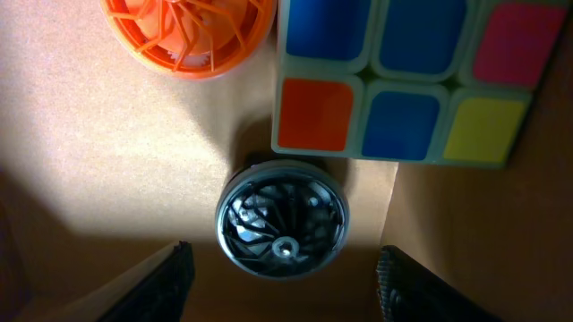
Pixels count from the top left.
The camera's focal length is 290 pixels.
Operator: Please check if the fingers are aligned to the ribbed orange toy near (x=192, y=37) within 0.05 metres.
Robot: No
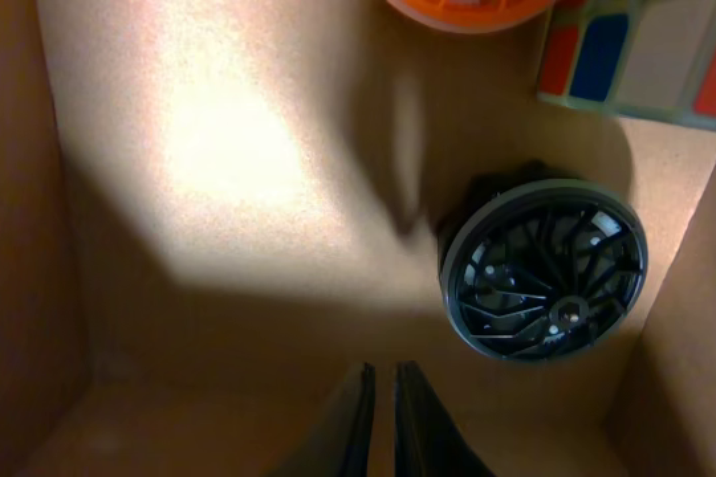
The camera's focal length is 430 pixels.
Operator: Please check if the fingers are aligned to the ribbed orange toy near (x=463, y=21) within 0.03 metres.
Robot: No
